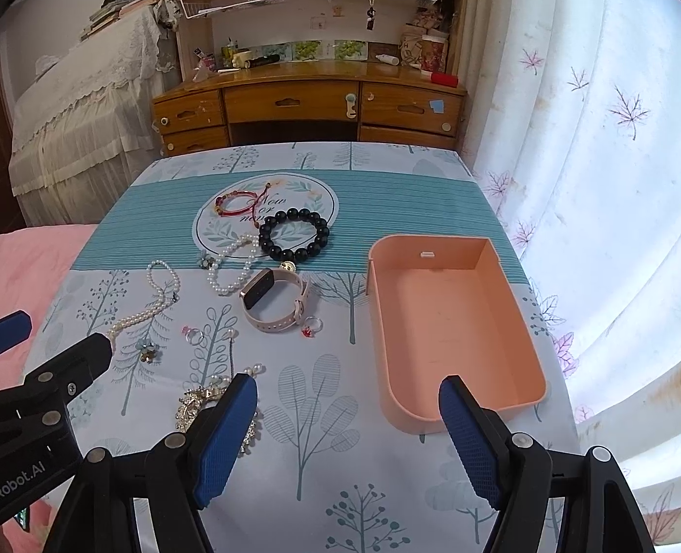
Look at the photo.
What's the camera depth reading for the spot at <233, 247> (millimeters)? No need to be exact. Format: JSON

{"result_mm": 344}

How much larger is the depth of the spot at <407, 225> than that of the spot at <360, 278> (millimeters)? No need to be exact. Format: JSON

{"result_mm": 63}

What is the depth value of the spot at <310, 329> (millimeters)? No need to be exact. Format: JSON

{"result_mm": 271}

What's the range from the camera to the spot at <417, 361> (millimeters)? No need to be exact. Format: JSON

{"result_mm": 247}

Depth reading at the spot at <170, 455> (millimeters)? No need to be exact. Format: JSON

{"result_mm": 61}

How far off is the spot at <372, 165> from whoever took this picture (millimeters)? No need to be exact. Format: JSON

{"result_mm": 486}

